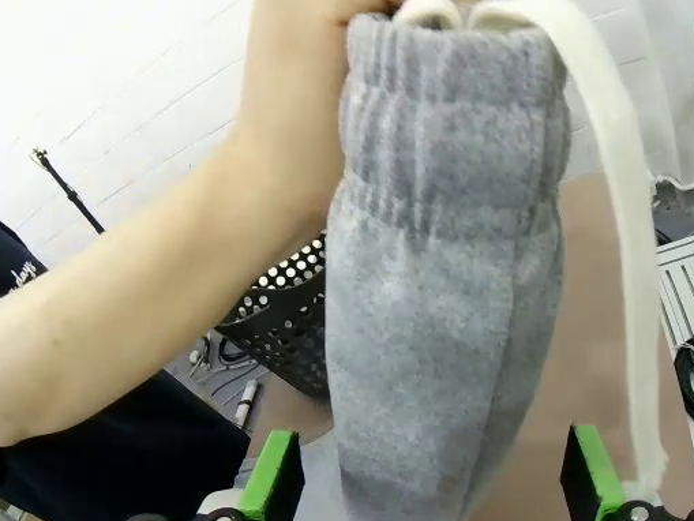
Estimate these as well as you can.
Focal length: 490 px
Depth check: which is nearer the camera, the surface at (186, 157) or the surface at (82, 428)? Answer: the surface at (82, 428)
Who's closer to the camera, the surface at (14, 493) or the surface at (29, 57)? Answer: the surface at (14, 493)
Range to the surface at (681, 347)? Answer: about 56.1cm
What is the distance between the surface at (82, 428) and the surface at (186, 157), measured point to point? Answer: about 171.3cm
